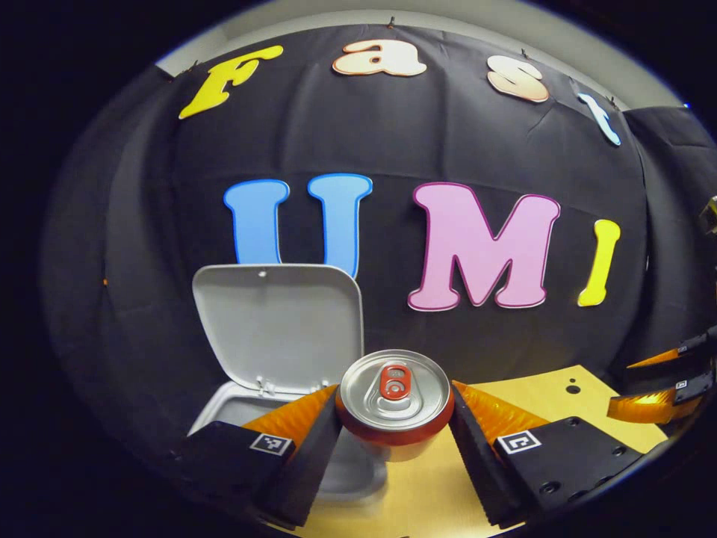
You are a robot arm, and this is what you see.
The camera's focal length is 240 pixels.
**So how much further back is the surface at x=449, y=229 than the red pop can seen at x=394, y=403, then? No need to be exact.**
~36 cm

**Measure the straight-line distance from the grey desktop bin seen at x=231, y=411 to the surface at x=367, y=365. No need to be exact.**
~31 cm

**Find the distance between the surface at x=365, y=95 and the camera. No need to be exact.**
~41 cm

**The grey desktop bin seen at x=231, y=411 — depth? No need to be exact.**
~27 cm

**If you stretched a string from the surface at x=450, y=207 straight to the red pop can seen at x=394, y=403, how long would it be? No need to be exact.**
~45 cm

